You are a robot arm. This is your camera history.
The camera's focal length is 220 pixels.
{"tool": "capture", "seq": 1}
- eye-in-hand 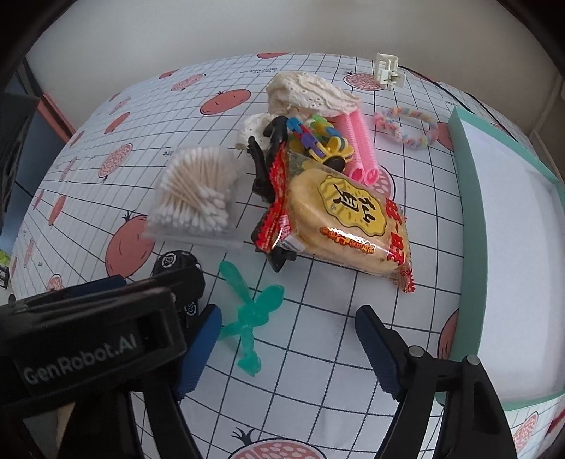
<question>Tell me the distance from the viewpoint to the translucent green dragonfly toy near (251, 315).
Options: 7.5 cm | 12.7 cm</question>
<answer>12.7 cm</answer>
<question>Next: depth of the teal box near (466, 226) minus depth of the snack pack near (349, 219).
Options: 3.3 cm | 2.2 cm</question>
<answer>3.3 cm</answer>
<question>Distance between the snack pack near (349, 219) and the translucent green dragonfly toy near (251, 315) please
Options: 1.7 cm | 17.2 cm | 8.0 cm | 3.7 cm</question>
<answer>8.0 cm</answer>
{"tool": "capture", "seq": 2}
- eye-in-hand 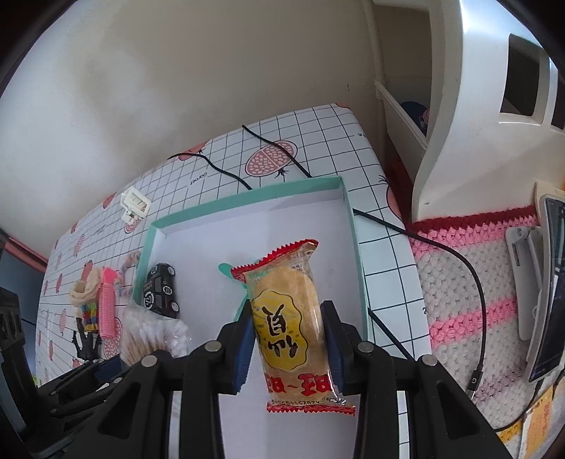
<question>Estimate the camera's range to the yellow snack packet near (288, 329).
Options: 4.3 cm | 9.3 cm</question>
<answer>9.3 cm</answer>
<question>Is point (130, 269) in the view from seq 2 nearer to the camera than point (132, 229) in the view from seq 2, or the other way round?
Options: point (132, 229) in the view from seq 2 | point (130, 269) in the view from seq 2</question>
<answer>point (130, 269) in the view from seq 2</answer>
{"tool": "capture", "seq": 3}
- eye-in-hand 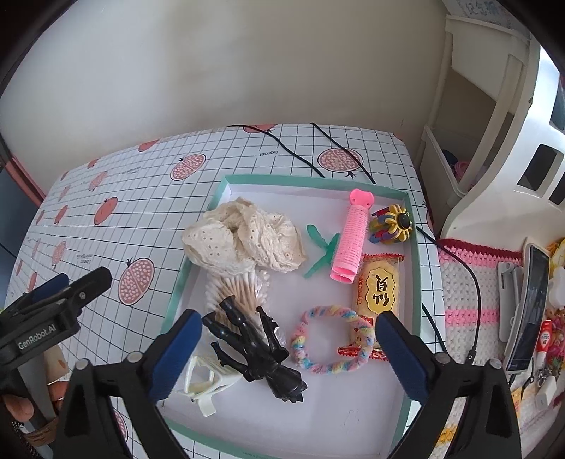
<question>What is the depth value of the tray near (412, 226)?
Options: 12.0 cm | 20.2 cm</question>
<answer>20.2 cm</answer>
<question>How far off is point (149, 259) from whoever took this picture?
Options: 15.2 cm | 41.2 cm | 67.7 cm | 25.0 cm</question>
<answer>25.0 cm</answer>
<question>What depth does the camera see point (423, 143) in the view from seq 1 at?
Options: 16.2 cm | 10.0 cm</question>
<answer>16.2 cm</answer>
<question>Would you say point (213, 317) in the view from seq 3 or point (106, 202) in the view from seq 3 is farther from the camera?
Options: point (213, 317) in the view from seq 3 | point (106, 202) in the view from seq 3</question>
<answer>point (106, 202) in the view from seq 3</answer>
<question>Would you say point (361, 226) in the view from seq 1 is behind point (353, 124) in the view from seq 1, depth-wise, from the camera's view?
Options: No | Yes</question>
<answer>No</answer>
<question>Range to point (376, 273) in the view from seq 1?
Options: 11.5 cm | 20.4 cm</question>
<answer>11.5 cm</answer>
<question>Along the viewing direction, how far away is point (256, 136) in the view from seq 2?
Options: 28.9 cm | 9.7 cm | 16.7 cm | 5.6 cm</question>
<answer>28.9 cm</answer>
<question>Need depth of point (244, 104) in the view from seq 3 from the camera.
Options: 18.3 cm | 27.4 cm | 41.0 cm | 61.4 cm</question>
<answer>41.0 cm</answer>
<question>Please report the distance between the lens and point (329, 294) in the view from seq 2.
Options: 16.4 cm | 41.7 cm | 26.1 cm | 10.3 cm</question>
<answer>16.4 cm</answer>
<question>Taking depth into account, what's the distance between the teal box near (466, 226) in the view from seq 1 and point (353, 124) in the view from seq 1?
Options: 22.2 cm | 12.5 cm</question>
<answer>12.5 cm</answer>
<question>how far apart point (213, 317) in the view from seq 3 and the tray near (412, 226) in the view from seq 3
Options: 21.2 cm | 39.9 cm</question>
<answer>21.2 cm</answer>
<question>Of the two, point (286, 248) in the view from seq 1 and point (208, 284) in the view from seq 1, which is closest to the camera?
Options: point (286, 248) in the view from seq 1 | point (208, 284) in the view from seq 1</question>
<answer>point (286, 248) in the view from seq 1</answer>
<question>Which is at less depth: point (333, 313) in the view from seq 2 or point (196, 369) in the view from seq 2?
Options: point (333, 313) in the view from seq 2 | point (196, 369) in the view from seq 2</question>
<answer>point (196, 369) in the view from seq 2</answer>
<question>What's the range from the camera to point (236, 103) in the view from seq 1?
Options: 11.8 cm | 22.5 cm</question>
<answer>22.5 cm</answer>
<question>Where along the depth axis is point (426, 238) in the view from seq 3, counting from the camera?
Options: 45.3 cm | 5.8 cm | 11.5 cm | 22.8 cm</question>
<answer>22.8 cm</answer>
